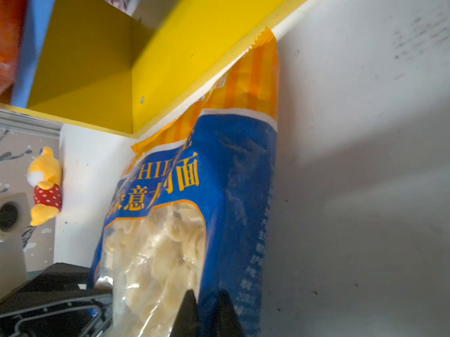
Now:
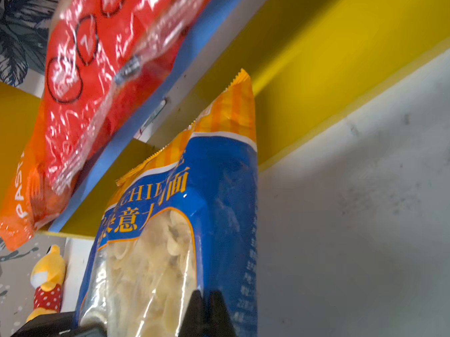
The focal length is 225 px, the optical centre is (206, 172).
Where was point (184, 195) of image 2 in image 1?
moved
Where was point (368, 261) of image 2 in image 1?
[423, 116]
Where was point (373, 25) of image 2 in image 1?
out of view
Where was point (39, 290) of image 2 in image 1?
[37, 188]
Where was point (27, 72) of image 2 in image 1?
out of view
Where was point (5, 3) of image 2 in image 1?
out of view
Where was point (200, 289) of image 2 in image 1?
moved
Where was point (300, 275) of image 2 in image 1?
[316, 147]
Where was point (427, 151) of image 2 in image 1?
out of view
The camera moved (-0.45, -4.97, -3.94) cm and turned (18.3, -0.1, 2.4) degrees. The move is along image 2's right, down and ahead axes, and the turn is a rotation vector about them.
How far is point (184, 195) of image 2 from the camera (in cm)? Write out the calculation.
In image 1: it moved, so can't triangulate
Depth ≈ 11.8 cm
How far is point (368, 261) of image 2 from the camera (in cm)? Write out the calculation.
In image 1: (423, 116)
Lens distortion: small, but non-square pixels can throw off triangulation
Depth ≈ 15.0 cm
